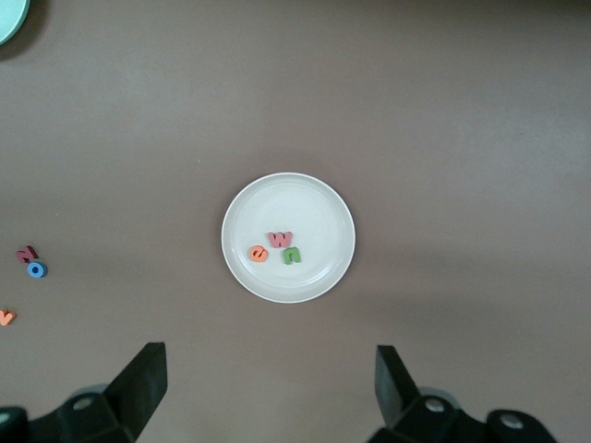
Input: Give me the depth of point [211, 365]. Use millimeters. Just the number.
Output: 595
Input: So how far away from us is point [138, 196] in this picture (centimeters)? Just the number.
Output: 54.6
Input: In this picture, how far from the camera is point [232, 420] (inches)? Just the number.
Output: 24.1
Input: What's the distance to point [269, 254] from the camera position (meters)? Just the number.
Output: 0.553
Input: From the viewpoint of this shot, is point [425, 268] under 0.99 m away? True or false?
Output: True.
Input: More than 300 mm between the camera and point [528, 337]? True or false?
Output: True.
